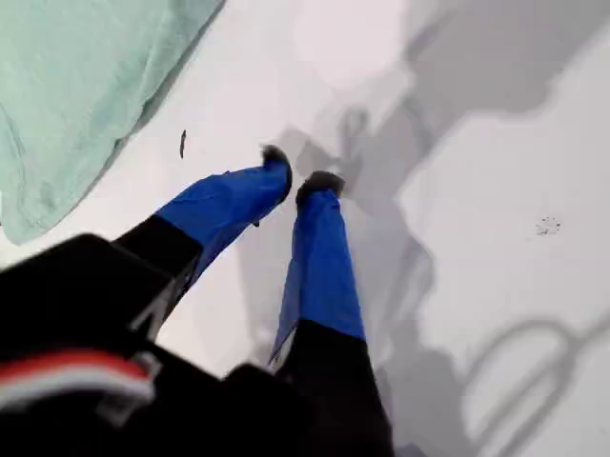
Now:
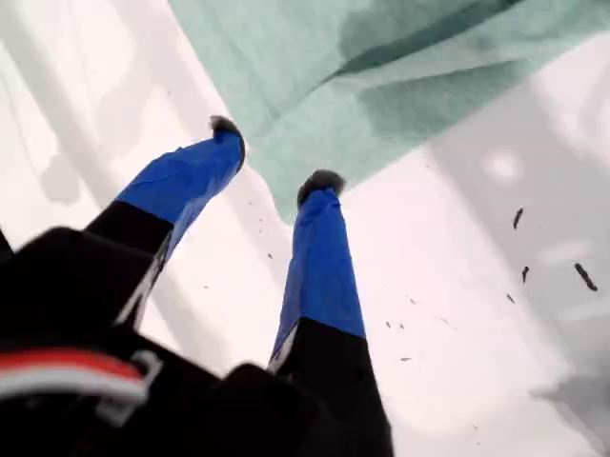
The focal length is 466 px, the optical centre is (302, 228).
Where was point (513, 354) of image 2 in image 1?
[202, 351]
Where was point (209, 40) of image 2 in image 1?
out of view
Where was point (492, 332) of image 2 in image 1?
[182, 325]
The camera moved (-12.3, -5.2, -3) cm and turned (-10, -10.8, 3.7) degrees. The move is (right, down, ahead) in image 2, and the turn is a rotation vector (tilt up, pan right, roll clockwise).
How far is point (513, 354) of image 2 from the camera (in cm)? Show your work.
Same point in image 1: (202, 351)
Lens distortion: small
Corrected for the turn = (202, 351) rotated by (10, 10.8, -3.7) degrees = (298, 268)
Disparity in x = 298 - 513 = -215 px
Pixels from centre = 298 - 302 = -4 px
Depth = (focal length * move right - pixels from centre * move ahead) / disparity = (466 * (-12.3) - (-4) * (-3)) / (-215) = (-5731.8 - 12) / (-215) = -5743.8 / (-215) = 26.7 cm
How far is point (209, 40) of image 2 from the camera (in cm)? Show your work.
Same point in image 1: out of view, so can't triangulate
Depth by eye ~ 31.9 cm
